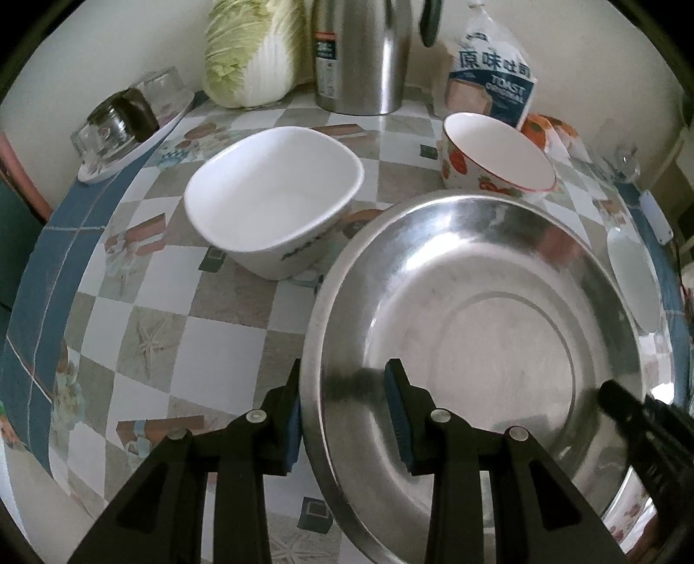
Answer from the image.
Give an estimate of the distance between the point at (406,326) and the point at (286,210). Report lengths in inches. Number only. 5.5
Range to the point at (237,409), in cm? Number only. 15.2
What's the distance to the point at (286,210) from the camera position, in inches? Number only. 8.3
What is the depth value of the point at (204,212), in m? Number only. 0.153
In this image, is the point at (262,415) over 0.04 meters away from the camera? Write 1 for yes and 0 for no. 1
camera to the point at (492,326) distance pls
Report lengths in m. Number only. 0.155
